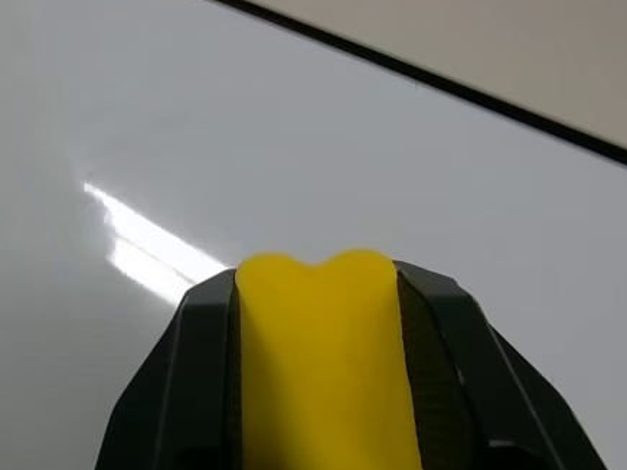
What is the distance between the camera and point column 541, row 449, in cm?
approx. 6.3 cm
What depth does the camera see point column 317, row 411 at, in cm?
approx. 8.5 cm
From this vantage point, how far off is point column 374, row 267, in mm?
approx. 96 mm
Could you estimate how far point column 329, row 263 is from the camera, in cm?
approx. 9.6 cm
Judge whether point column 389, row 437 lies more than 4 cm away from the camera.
yes
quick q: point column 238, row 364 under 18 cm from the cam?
yes
